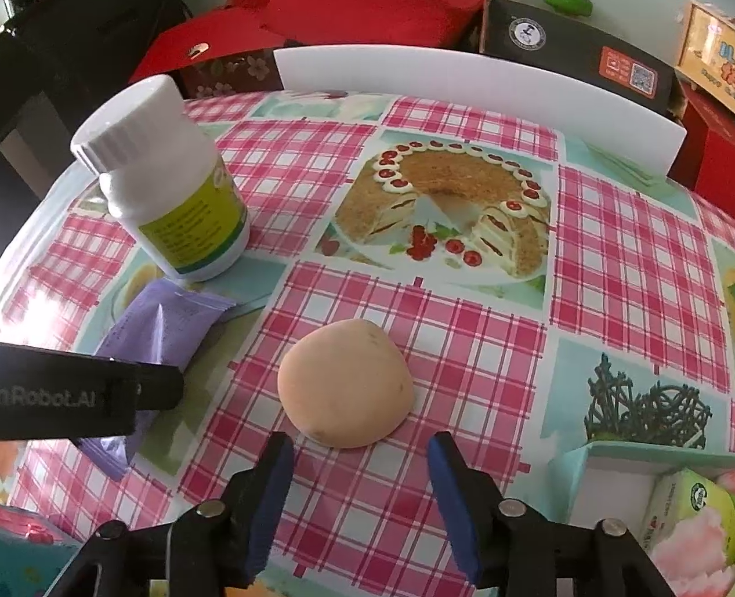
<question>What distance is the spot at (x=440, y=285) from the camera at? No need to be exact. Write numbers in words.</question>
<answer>Sixteen centimetres</answer>
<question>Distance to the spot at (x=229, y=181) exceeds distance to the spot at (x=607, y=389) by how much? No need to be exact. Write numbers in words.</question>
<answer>Four centimetres</answer>
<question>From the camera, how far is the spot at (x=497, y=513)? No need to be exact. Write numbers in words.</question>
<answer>Seven centimetres</answer>
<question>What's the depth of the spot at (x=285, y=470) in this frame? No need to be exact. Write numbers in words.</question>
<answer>Ten centimetres</answer>
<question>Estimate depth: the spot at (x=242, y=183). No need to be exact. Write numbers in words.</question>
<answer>Twenty-two centimetres</answer>
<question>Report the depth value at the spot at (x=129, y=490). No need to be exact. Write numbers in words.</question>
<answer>Twelve centimetres</answer>
